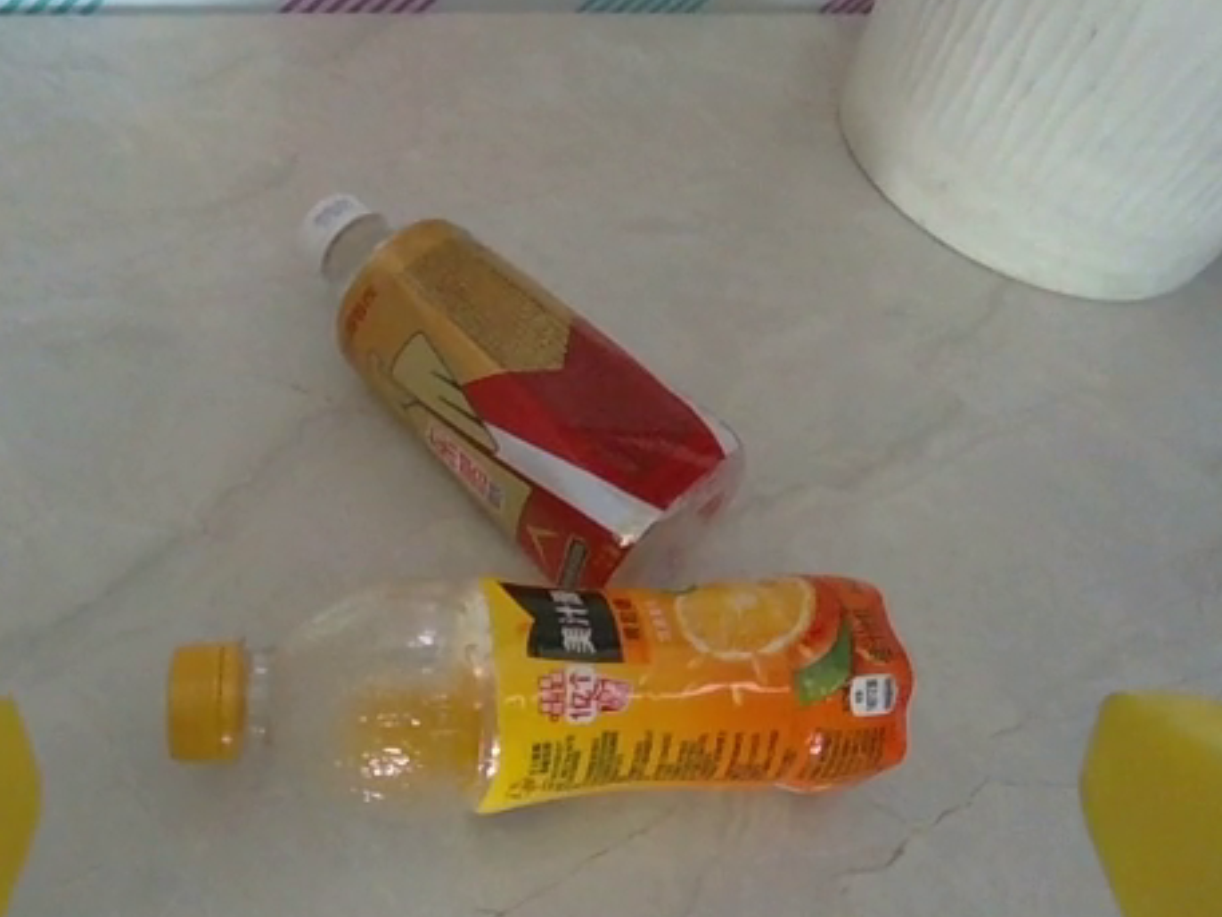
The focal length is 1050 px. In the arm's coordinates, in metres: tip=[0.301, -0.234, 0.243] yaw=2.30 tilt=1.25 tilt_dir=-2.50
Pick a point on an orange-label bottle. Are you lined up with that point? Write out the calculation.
Orange-label bottle: at (635, 691)
Spot straight below the gripper: below the picture
Gap right in the picture ≈ 0.061 m
Gap up in the picture ≈ 0.092 m
Picture right, in the arm's axes = (cos(yaw), sin(yaw)) = (cos(2.30), sin(2.30)) = (-0.666, 0.746)
Picture up, in the arm's axes = (-sin(yaw), cos(yaw)) = (-0.746, -0.666)
Move = gap right × picture right + gap up × picture up = 0.061 × (-0.666, 0.746) + 0.092 × (-0.746, -0.666) = (-0.109, -0.016) m
Goal = tip + move = (0.301, -0.234) + (-0.109, -0.016) = (0.192, -0.250) m
Distance to move = √((-0.109)² + (-0.016)²) = 0.110 m
Lined up (within 0.02 m)? 0.110 ≥ 0.02, so no
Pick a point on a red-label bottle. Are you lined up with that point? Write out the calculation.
Red-label bottle: at (525, 394)
Spot straight below the gripper: below the picture
Gap right in the picture ≈ 0.028 m
Gap up in the picture ≈ 0.184 m
Picture right, in the arm's axes = (cos(yaw), sin(yaw)) = (cos(2.30), sin(2.30)) = (-0.666, 0.746)
Picture up, in the arm's axes = (-sin(yaw), cos(yaw)) = (-0.746, -0.666)
Move = gap right × picture right + gap up × picture up = 0.028 × (-0.666, 0.746) + 0.184 × (-0.746, -0.666) = (-0.156, -0.102) m
Goal = tip + move = (0.301, -0.234) + (-0.156, -0.102) = (0.145, -0.336) m
Distance to move = √((-0.156)² + (-0.102)²) = 0.186 m
Lined up (within 0.02 m)? 0.186 ≥ 0.02, so no
